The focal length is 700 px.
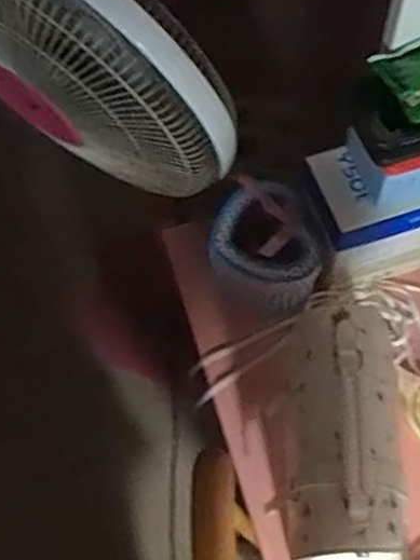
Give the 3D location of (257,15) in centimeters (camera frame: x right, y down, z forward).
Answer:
(11.8, -64.0, 164.4)

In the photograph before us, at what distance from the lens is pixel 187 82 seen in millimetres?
627

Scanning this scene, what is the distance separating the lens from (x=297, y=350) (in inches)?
23.37

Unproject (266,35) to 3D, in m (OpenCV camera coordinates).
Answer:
(0.140, -0.600, 1.664)

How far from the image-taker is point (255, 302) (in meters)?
0.776

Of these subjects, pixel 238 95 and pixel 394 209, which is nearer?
pixel 394 209

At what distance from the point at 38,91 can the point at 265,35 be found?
42.65 inches

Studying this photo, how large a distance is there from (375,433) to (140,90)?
35.7 centimetres

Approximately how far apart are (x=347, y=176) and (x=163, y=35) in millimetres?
228

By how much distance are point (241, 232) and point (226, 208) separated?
3.6 cm

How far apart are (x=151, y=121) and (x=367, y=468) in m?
0.368

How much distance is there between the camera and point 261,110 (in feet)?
5.601

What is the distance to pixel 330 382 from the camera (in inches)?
21.82

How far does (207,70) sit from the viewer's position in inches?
26.19

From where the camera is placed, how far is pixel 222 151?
0.720 meters

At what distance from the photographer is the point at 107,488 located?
1486 mm

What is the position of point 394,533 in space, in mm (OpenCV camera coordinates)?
(136, 184, 508)

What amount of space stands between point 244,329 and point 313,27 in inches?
42.99

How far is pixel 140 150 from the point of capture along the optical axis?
72.7cm
